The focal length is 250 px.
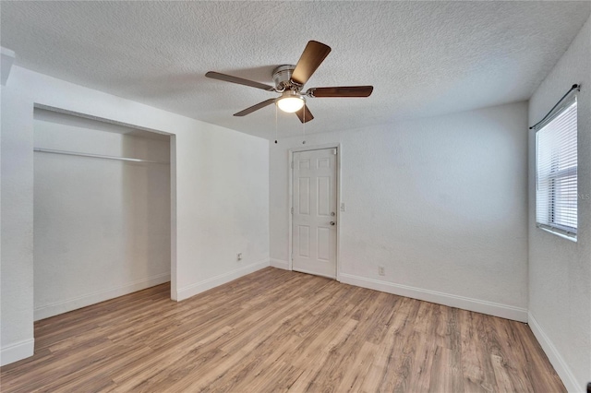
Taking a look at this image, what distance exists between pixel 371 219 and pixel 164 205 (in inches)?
124

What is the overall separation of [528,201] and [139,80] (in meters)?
3.98

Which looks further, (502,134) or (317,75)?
(502,134)

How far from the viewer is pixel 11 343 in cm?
201

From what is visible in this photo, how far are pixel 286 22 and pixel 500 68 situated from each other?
1.74m

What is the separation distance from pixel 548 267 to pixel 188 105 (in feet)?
12.4

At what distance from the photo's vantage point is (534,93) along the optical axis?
8.06 feet

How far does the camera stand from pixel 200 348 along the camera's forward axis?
87.4 inches

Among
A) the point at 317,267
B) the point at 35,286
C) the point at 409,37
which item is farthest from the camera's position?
the point at 317,267

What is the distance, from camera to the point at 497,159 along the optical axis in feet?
9.29

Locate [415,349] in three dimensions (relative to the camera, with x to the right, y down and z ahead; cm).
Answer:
(104, 133, 221)

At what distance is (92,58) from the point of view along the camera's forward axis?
188 centimetres

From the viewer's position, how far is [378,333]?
8.09 feet

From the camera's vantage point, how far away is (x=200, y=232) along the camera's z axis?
352cm

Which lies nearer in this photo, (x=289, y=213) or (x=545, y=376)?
(x=545, y=376)

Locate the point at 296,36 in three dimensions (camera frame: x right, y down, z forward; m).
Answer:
(0.01, -1.02, 1.62)

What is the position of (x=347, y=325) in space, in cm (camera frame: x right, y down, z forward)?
(54, 133, 263)

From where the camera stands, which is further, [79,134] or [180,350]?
[79,134]

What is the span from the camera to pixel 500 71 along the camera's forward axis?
6.73ft

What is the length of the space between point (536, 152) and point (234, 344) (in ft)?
11.0

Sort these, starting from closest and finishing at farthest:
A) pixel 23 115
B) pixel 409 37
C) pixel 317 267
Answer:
pixel 409 37 < pixel 23 115 < pixel 317 267

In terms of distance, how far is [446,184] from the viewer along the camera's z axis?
313 cm

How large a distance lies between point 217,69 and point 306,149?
93.5 inches
